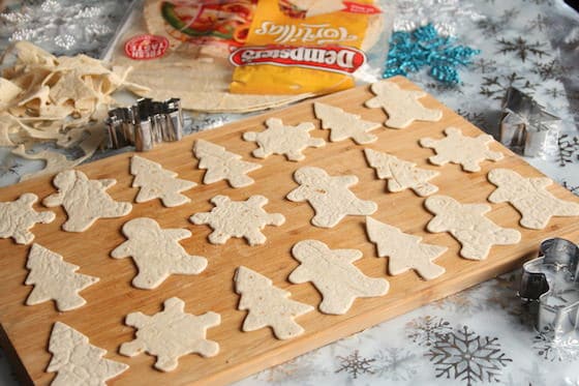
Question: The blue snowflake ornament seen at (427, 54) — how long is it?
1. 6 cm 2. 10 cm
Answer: 2

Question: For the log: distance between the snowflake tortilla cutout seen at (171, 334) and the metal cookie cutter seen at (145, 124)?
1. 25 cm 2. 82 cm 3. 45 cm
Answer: 1

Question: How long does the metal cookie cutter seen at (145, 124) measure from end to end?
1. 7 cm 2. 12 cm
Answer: 1

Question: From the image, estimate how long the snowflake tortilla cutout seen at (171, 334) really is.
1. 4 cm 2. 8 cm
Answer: 2

